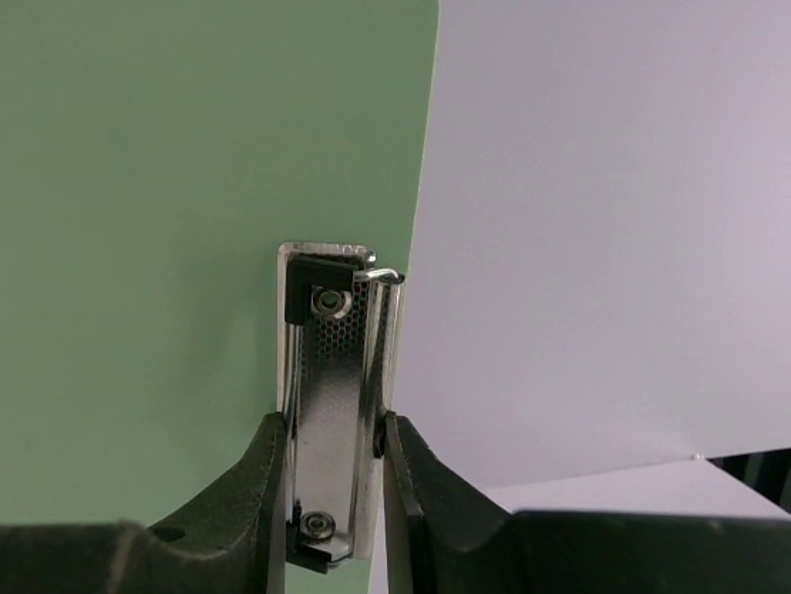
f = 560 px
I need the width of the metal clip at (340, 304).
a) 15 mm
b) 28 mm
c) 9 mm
b)
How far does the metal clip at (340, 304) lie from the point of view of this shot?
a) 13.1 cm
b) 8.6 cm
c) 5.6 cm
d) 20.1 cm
a)
